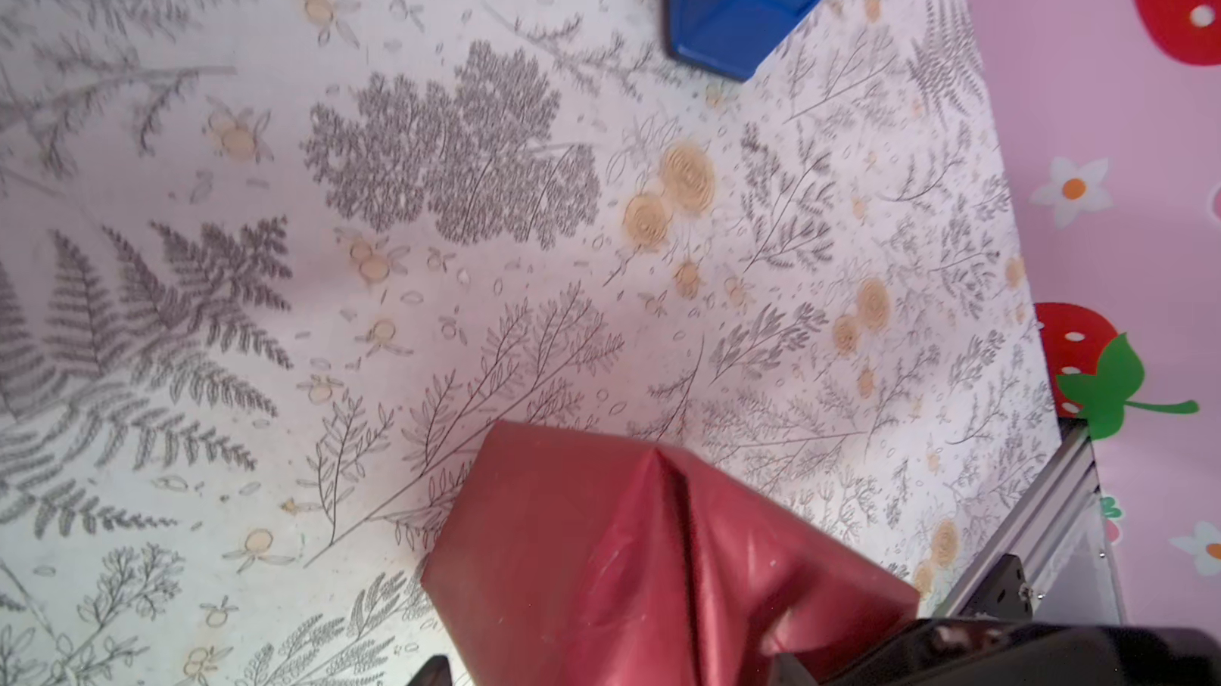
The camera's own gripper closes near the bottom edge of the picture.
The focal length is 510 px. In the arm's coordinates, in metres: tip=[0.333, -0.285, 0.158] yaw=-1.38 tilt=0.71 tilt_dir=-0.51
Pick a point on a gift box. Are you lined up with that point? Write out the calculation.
Gift box: pixel (622, 584)
Where the gripper would land, going straight down: (558, 637)
Gap right in the image ≈ 0.014 m
Gap up in the image ≈ 0.010 m
Image right, in the arm's axes = (cos(yaw), sin(yaw)) = (cos(-1.38), sin(-1.38)) = (0.190, -0.982)
Image up, in the arm's axes = (-sin(yaw), cos(yaw)) = (0.982, 0.190)
Move = gap right * image right + gap up * image up = 0.014 * (0.190, -0.982) + 0.010 * (0.982, 0.190) = (0.012, -0.012) m
Goal = tip + move = (0.333, -0.285) + (0.012, -0.012) = (0.345, -0.297) m
Length of the move = sqrt(0.012^2 + (-0.012)^2) = 0.017 m
Lined up (within 0.02 m)? 0.017 < 0.02, so yes
